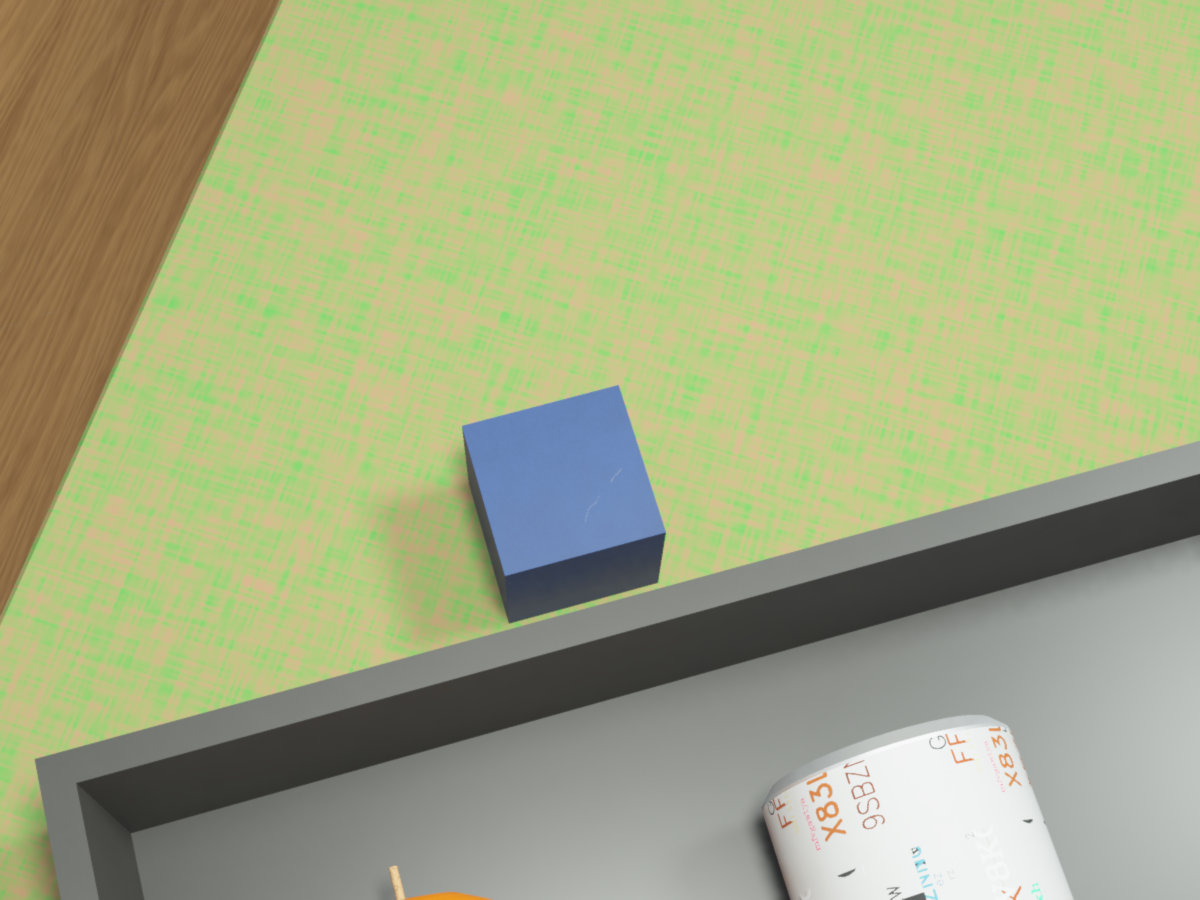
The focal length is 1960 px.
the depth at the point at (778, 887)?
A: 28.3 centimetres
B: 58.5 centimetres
B

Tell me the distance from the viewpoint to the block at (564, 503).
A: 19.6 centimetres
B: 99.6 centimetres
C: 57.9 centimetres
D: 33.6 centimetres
C

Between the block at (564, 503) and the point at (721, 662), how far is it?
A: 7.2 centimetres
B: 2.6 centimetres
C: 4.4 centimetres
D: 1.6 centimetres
A

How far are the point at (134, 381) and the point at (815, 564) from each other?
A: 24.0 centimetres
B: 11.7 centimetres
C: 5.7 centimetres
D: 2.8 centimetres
A

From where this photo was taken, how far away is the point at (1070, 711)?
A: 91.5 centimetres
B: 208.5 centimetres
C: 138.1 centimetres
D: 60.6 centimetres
D

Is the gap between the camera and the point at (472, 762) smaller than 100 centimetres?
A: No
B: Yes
B

